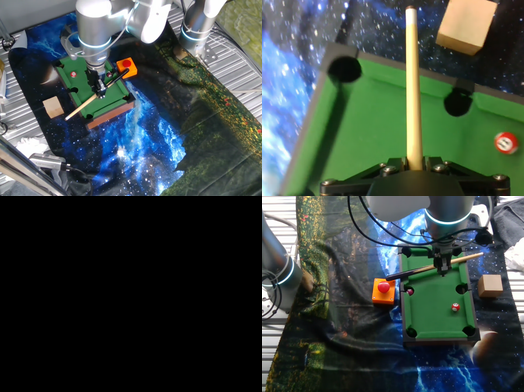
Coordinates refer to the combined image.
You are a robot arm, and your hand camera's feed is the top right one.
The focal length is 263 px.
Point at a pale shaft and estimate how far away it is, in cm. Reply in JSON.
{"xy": [413, 79], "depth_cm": 18.6}
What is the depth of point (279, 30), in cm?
38.3
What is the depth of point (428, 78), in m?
0.306
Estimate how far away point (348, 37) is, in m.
0.383
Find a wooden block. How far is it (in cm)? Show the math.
Pixel: (467, 21)
Edge pixels: (444, 15), (488, 31)
Span in the image = √((488 − 444)² + (31 − 15)²) = 47 px
Physical span ≈ 5.7 cm
Distance from the camera = focal length × physical span / span in the image = 263 × 5.7 / 47 = 31.9 cm
